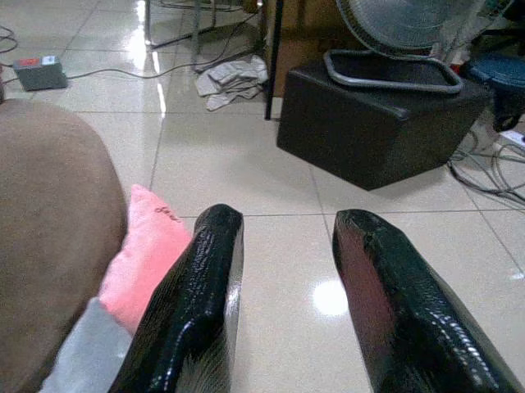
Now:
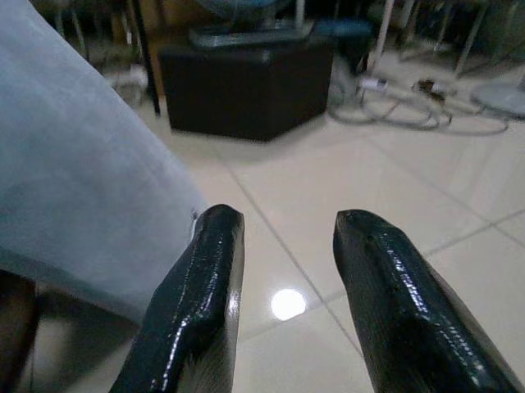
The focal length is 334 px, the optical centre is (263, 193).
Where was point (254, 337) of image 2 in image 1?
out of view
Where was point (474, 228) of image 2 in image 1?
out of view
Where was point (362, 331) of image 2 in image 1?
on the gripper
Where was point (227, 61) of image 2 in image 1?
[357, 106]
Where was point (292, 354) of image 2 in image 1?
out of view
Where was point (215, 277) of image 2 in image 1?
on the gripper
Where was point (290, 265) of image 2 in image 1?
[357, 359]
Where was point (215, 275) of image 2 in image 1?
on the gripper
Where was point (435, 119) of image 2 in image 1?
out of view
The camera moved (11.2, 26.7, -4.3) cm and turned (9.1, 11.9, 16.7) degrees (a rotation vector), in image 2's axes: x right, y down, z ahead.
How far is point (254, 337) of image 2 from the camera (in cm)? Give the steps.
Match in image 1: out of view, so can't triangulate
Depth ~ 63.3 cm
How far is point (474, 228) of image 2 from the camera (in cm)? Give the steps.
Match in image 1: out of view, so can't triangulate
Depth ~ 84.7 cm
